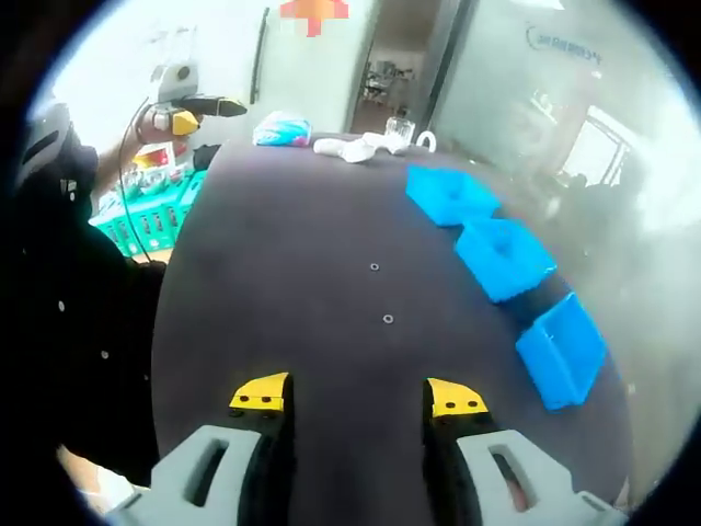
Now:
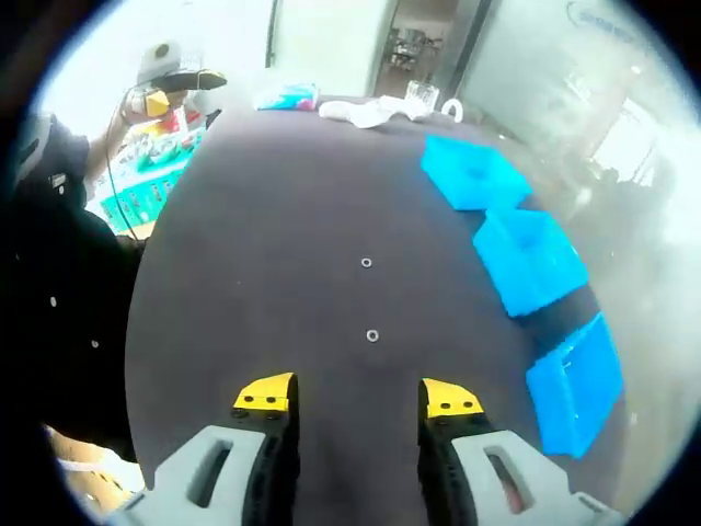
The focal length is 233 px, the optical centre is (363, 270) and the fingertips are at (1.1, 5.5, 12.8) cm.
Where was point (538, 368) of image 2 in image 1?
[525, 339]
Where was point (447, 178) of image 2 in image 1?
[428, 200]
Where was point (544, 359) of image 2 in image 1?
[529, 331]
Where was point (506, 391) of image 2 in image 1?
[502, 371]
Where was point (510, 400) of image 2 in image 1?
[508, 379]
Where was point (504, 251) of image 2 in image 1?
[482, 252]
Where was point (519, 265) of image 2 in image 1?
[496, 262]
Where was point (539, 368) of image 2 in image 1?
[526, 339]
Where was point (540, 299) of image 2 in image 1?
[517, 286]
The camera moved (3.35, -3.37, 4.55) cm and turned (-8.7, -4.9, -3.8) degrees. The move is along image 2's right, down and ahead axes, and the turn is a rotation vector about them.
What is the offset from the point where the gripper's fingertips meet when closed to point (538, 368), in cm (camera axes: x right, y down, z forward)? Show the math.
In image 1: (525, 339)
Lens distortion: too large to triangulate
Estimated depth ≈ 17.0 cm
Right of the camera ≈ 17.8 cm
Down from the camera ≈ 10.0 cm
Offset = (right, down, depth) - fingertips = (17.8, 10.0, 17.0) - (1.1, 5.5, 12.8) = (16.7, 4.5, 4.2) cm
Would the fingertips close on that exact spot? no
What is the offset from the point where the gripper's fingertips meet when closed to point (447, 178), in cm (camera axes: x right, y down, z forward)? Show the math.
In image 1: (428, 200)
Lens distortion: too large to triangulate
Estimated depth ≈ 28.8 cm
Right of the camera ≈ 11.6 cm
Down from the camera ≈ -12.7 cm
Offset = (right, down, depth) - fingertips = (11.6, -12.7, 28.8) - (1.1, 5.5, 12.8) = (10.5, -18.2, 16.0) cm
Would the fingertips close on that exact spot? no
